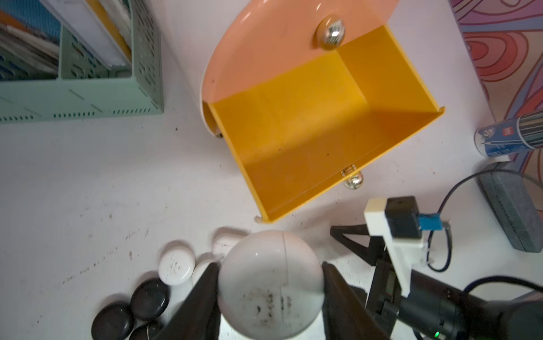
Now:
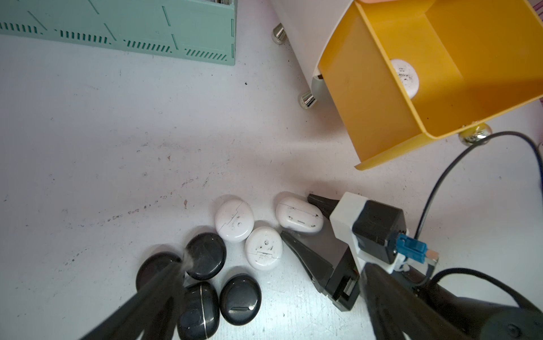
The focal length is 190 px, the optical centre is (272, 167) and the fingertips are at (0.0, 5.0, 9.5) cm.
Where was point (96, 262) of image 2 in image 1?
[57, 319]
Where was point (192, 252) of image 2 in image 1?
[137, 300]
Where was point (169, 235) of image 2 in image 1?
[119, 285]
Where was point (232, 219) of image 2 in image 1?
[172, 265]
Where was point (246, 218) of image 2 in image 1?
[184, 261]
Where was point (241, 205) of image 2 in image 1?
[179, 250]
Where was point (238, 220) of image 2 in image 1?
[178, 265]
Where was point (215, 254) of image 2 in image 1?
[157, 297]
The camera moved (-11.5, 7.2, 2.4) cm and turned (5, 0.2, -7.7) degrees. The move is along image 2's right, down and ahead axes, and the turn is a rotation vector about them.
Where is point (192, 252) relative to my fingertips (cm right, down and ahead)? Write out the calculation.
Match in image 1: (137, 300)
Lens distortion: small
Corrected for the turn = (137, 300) rotated by (-5, -0.2, 7.7) degrees = (108, 305)
Shift in x = 108 - 192 = -84 px
Pixels from centre = 108 - 272 = -164 px
Depth = (focal length · move right - pixels from centre · move ahead) / shift = (190 · (-11.5) - (-164) · 2.4) / (-84) = (-2185 - (-393.6)) / (-84) = -1791.4 / (-84) = 21.3 cm
Right of the camera ≈ -9.0 cm
Down from the camera ≈ 9.0 cm
From the fingertips = (right, down, depth) - fingertips = (-9.0, 9.0, 21.3) - (0.0, 5.0, 9.5) = (-9.0, 4.0, 11.8) cm
If I closed now, would that point be between the fingertips? no
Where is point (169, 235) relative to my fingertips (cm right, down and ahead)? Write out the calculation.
Match in image 1: (119, 285)
Lens distortion: small
Corrected for the turn = (119, 285) rotated by (-5, -0.2, 7.7) degrees = (93, 286)
Shift in x = 93 - 169 = -76 px
Pixels from centre = 93 - 272 = -179 px
Depth = (focal length · move right - pixels from centre · move ahead) / shift = (190 · (-11.5) - (-179) · 2.4) / (-76) = (-2185 - (-429.6)) / (-76) = -1755.4 / (-76) = 23.1 cm
Right of the camera ≈ -12.6 cm
Down from the camera ≈ 7.8 cm
From the fingertips = (right, down, depth) - fingertips = (-12.6, 7.8, 23.1) - (0.0, 5.0, 9.5) = (-12.6, 2.8, 13.6) cm
If I closed now, would that point be between the fingertips? no
